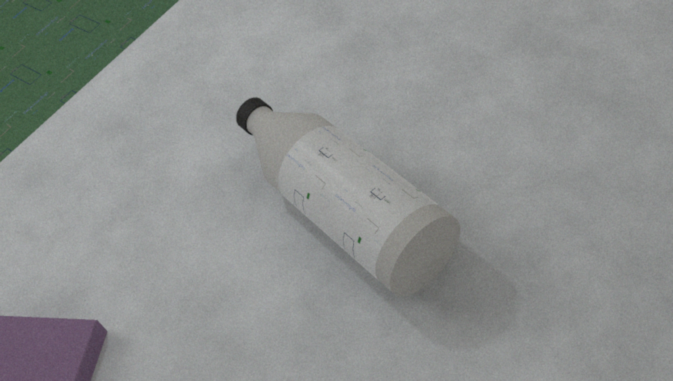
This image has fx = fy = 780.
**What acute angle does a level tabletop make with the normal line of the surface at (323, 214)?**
about 25°

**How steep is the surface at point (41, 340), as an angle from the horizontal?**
about 0°

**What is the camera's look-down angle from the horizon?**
about 51°

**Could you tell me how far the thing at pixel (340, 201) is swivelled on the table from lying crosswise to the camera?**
about 49°

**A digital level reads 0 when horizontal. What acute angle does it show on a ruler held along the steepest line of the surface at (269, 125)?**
about 31°

